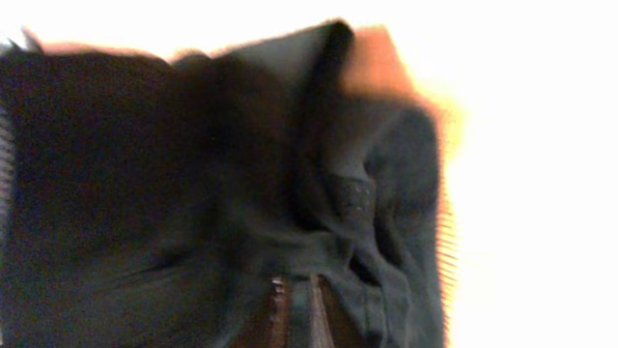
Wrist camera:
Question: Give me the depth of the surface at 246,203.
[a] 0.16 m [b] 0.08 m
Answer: [a] 0.16 m

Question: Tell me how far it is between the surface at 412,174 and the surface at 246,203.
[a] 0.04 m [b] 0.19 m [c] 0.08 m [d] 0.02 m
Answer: [c] 0.08 m

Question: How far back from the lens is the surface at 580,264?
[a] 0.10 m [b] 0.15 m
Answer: [a] 0.10 m

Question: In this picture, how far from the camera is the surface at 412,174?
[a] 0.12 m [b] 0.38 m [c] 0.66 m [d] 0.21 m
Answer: [a] 0.12 m

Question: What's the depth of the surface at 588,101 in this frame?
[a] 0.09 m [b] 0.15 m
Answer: [a] 0.09 m

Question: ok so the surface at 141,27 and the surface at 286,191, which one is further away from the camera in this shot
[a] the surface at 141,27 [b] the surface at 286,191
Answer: [a] the surface at 141,27

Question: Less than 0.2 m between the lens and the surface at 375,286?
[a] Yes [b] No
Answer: [a] Yes

